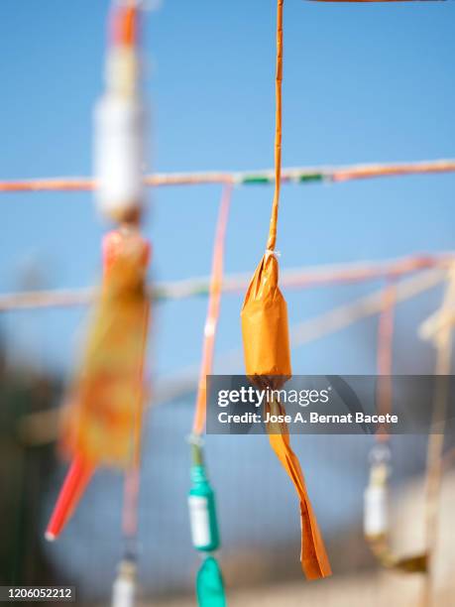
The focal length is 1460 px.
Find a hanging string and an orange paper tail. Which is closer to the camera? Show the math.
Hanging string: at (385, 356), depth ≈ 155.1 cm
Orange paper tail: at (306, 512), depth ≈ 86.3 cm
Compare the depths: 86.3 < 155.1
Answer: orange paper tail
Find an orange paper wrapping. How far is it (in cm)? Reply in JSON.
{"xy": [113, 361], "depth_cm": 80.7}
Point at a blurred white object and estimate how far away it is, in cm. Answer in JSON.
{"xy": [119, 155], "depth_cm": 76.3}
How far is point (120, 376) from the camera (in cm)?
81.2
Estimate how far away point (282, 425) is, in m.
0.870
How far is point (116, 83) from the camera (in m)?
0.777
